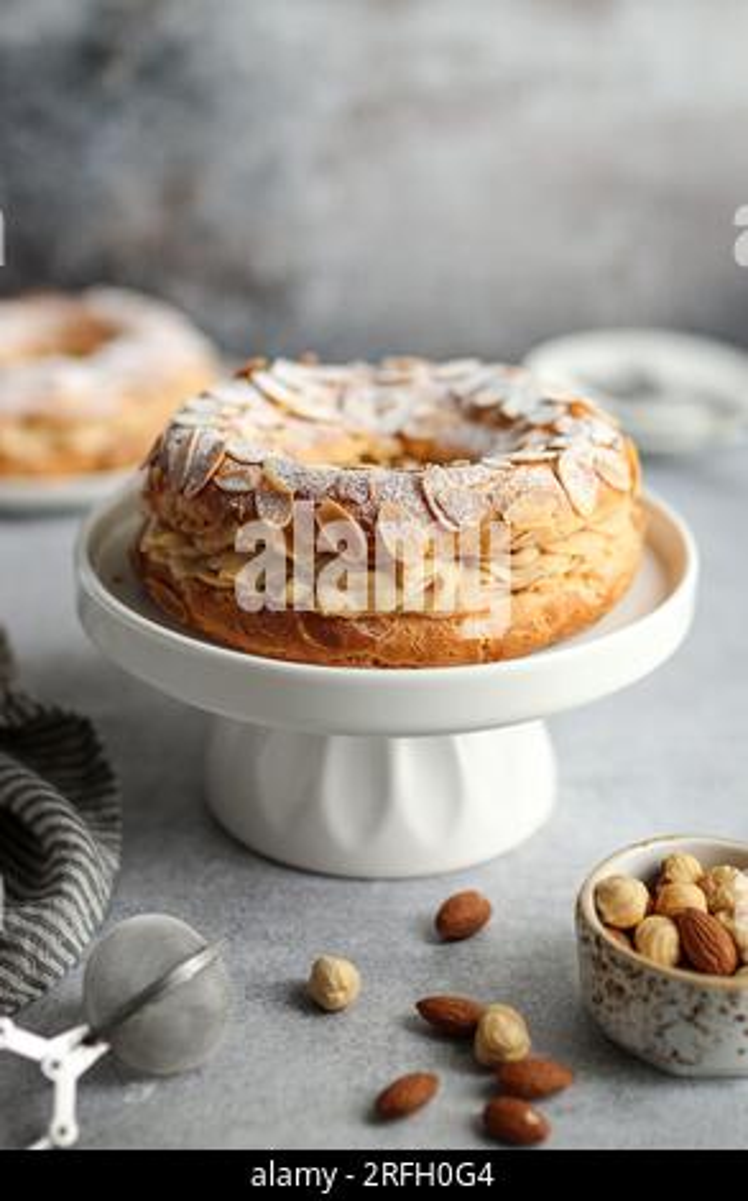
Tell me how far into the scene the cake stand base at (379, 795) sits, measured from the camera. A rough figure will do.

approx. 78 cm

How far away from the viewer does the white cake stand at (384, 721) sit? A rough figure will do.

approx. 73 cm

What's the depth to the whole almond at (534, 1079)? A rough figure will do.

approx. 68 cm

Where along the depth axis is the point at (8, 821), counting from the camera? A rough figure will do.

approx. 80 cm

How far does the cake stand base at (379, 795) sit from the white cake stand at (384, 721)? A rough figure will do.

approx. 6 cm

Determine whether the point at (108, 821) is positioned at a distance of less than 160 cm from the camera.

yes

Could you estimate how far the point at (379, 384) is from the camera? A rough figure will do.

approx. 85 cm

